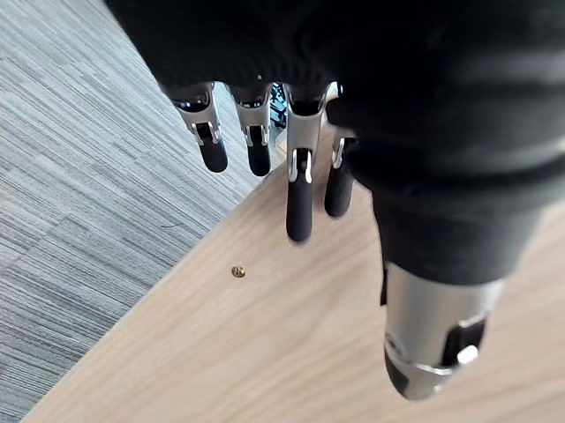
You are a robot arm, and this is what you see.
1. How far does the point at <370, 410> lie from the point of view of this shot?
about 0.162 m
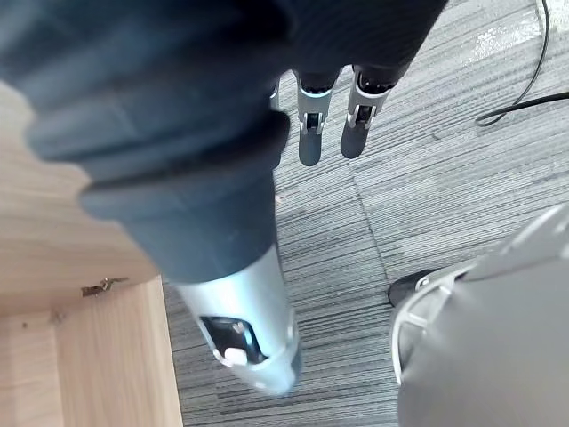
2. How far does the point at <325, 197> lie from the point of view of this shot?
about 0.624 m
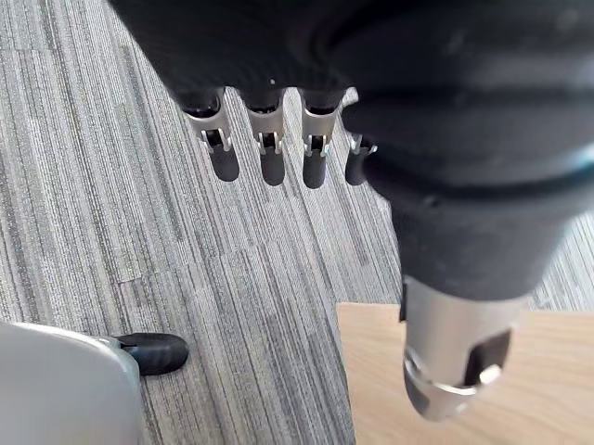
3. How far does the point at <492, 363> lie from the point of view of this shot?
about 0.061 m
